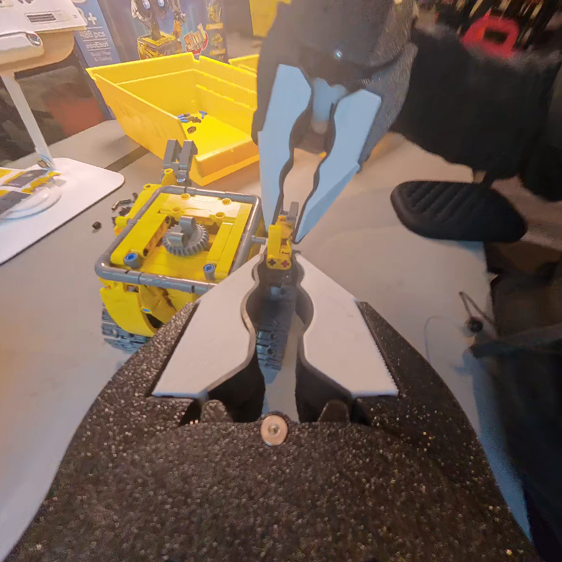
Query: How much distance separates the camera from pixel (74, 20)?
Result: around 29.4 cm
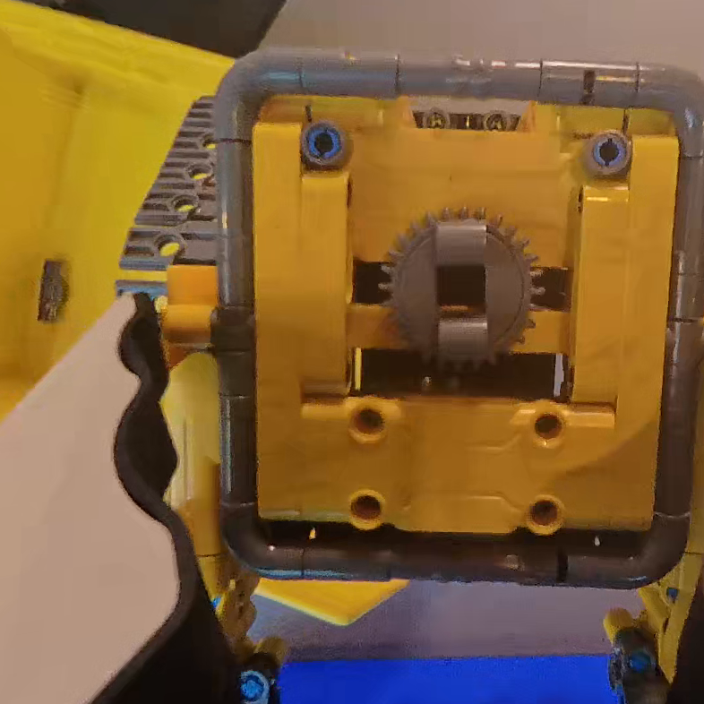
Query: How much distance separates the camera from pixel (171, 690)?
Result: around 7.1 cm
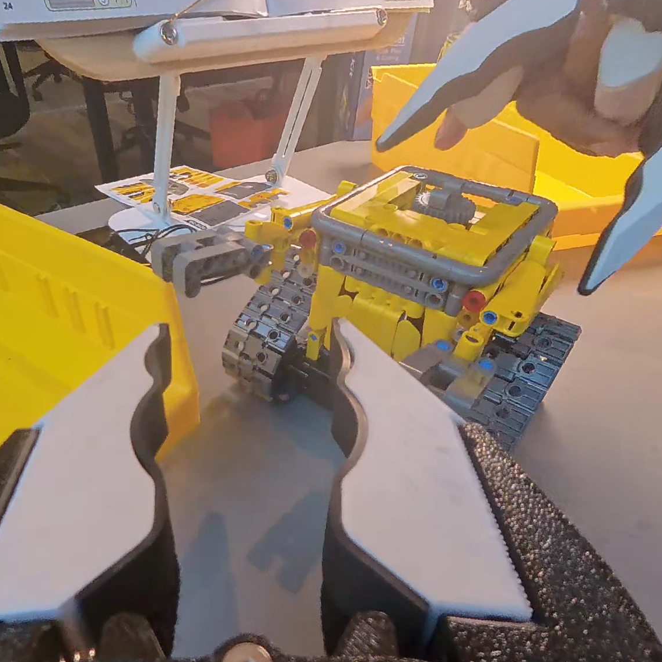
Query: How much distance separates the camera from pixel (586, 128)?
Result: around 28.9 cm
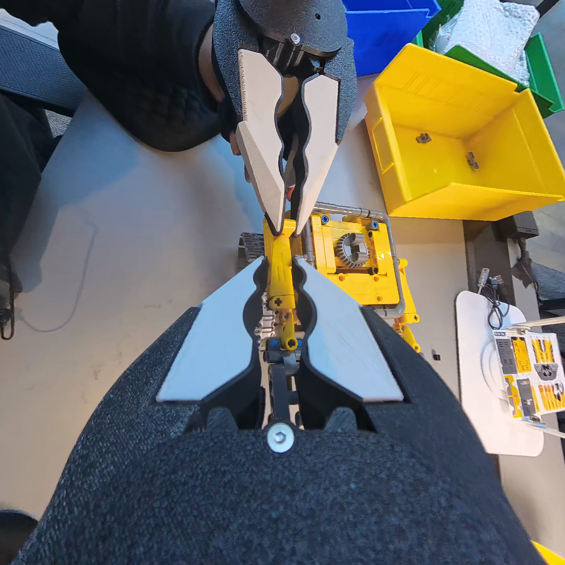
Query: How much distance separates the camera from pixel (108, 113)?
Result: around 27.0 cm
